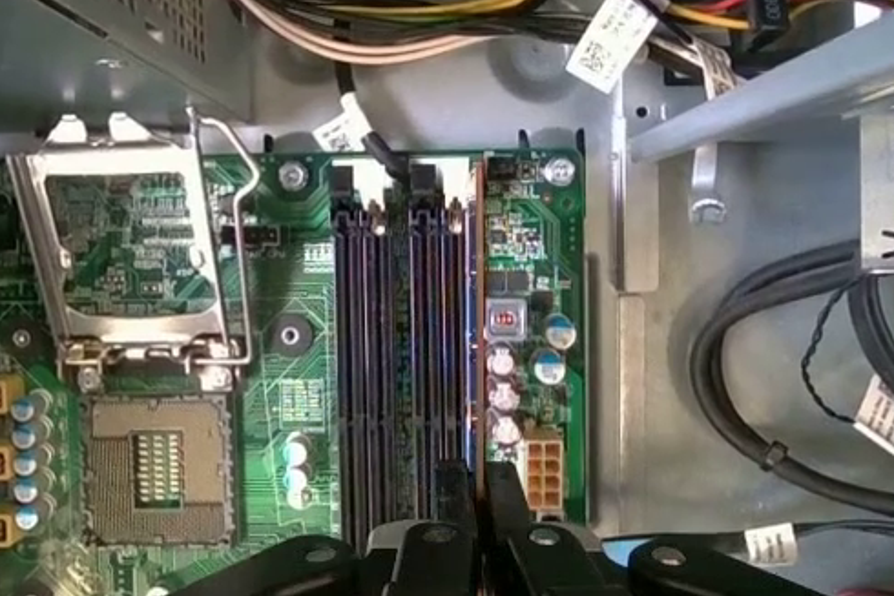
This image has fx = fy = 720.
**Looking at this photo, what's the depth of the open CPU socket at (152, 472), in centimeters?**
20.0 cm

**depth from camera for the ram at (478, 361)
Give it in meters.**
0.191 m

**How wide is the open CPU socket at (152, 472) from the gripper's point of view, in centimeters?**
3.9 cm

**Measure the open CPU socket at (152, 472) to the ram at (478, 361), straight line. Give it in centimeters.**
9.6 cm

